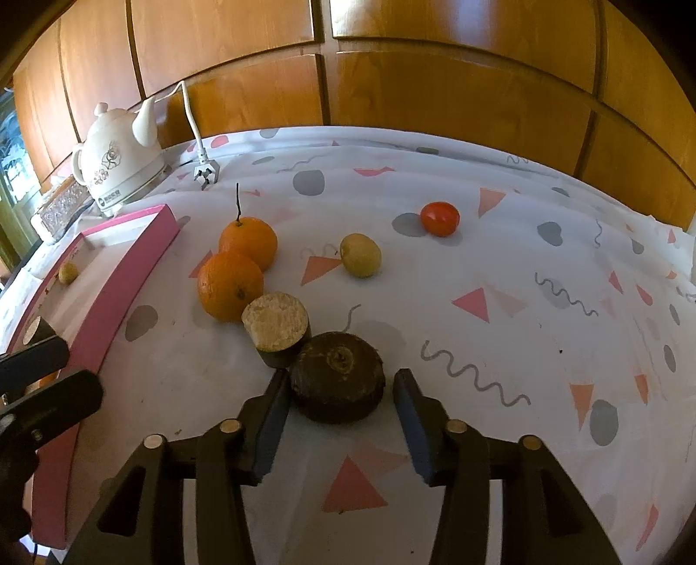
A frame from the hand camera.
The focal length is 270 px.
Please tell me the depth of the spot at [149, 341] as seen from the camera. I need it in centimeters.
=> Roughly 13.8 centimeters from the viewpoint.
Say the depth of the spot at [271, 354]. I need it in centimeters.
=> Roughly 11.7 centimeters.
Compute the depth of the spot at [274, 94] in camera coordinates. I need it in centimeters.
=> Looks like 29.9 centimeters.
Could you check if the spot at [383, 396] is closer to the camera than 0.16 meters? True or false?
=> True.
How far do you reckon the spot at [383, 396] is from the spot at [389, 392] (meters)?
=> About 0.004 meters.
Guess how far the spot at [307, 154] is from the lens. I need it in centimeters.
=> Around 29.7 centimeters.
